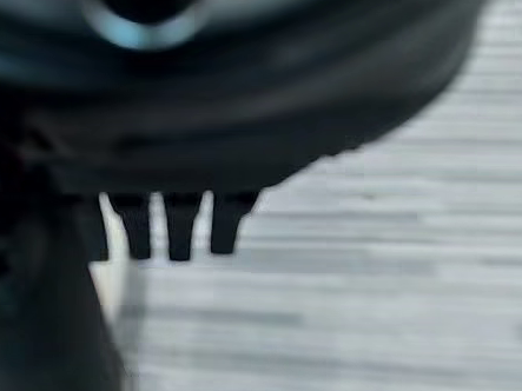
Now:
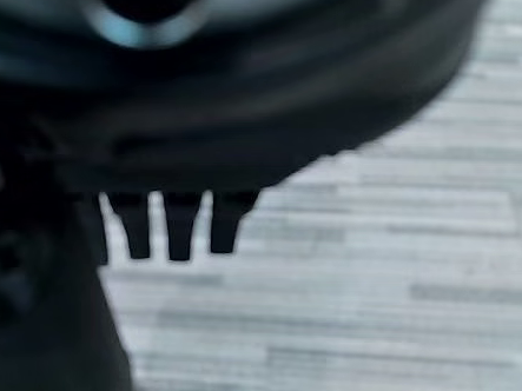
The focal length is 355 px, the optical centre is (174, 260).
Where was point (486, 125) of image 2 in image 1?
out of view
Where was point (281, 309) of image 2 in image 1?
[360, 349]
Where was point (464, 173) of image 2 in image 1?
out of view
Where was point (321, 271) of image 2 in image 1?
[402, 307]
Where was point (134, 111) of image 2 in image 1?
on the gripper
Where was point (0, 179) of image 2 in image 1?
on the gripper
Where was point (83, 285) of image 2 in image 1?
on the gripper
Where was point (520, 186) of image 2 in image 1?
out of view
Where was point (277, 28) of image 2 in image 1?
on the gripper
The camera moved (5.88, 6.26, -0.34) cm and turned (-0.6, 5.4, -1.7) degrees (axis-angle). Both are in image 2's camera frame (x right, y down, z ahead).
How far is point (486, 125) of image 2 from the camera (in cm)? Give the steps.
Match in image 1: out of view, so can't triangulate
Estimated depth: about 71.2 cm
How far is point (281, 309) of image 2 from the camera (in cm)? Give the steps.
Match in image 1: (360, 349)
Lens distortion: small
Corrected for the turn = (360, 349) rotated by (0.6, -5.4, 1.7) degrees = (316, 346)
Parallax in y = 346 - 309 = 37 px
Pixels from centre = 346 - 260 = 86 px
Depth = (focal length * move down - pixels from centre * move ahead) / parallax = (355 * 6.26 - 86 * (-0.34)) / 37 = (2222.3 - (-29.24)) / 37 = 2251.54 / 37 = 60.9 cm
